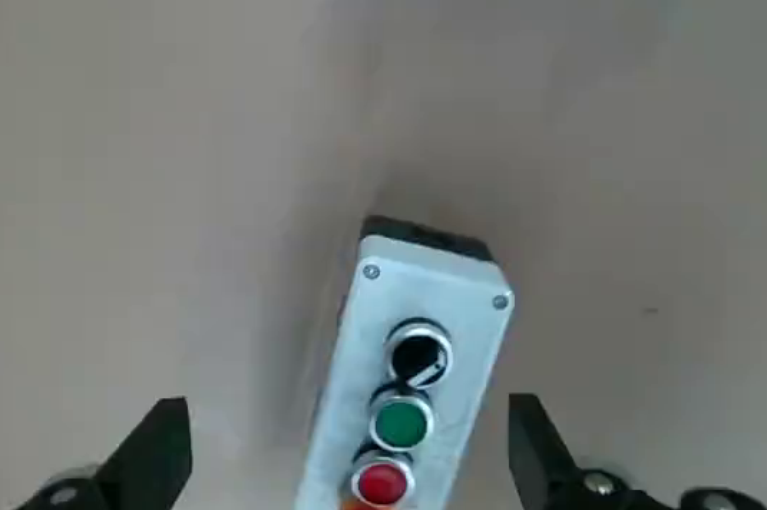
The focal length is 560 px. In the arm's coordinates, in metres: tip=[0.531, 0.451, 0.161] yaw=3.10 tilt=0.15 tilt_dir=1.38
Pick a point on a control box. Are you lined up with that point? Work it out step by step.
Control box: at (429, 302)
Where the gripper would land: (369, 283)
Error right in the image ≈ 0.025 m
Error up in the image ≈ -0.009 m
Image right, in the arm's axes = (cos(yaw), sin(yaw)) = (cos(3.10), sin(3.10)) = (-0.999, 0.042)
Image up, in the arm's axes = (-sin(yaw), cos(yaw)) = (-0.042, -0.999)
Move = error right × image right + error up × image up = 0.025 × (-0.999, 0.042) + (-0.009) × (-0.042, -0.999) = (-0.025, 0.010) m
New position = tip + move = (0.531, 0.451) + (-0.025, 0.010) = (0.506, 0.461) m
Length of the move = √((-0.025)² + 0.010²) = 0.027 m
Lined up (within 0.02 m)? 0.027 ≥ 0.02, so no
